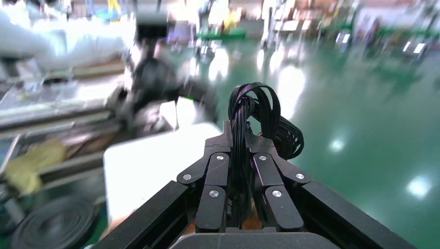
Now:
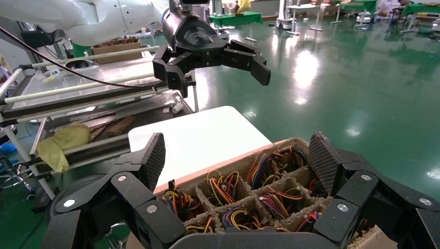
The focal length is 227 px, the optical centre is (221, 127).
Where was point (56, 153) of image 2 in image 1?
[27, 172]
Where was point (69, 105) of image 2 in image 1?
[44, 121]
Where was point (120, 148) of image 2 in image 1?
[97, 165]
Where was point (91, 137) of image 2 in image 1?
[67, 155]
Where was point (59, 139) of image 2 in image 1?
[31, 159]
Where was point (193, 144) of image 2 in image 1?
[170, 164]
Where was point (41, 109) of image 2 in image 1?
[13, 126]
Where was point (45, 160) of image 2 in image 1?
[16, 179]
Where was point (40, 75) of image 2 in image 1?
[14, 91]
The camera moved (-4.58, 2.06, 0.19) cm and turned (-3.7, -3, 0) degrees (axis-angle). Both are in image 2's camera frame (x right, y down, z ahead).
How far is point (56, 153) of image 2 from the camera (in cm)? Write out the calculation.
Match in image 1: (27, 172)
Lens distortion: small
Without the rotation = (27, 172) rotated by (3.7, 3, 0) degrees = (49, 155)
Shift in x = 49 - 56 = -7 px, too small to triangulate
Depth ~ 134.3 cm
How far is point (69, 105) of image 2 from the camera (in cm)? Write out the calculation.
Match in image 1: (44, 121)
Lens distortion: small
Without the rotation = (44, 121) rotated by (3.7, 3, 0) degrees = (62, 107)
Shift in x = 62 - 69 = -7 px, too small to triangulate
Depth ~ 123.8 cm
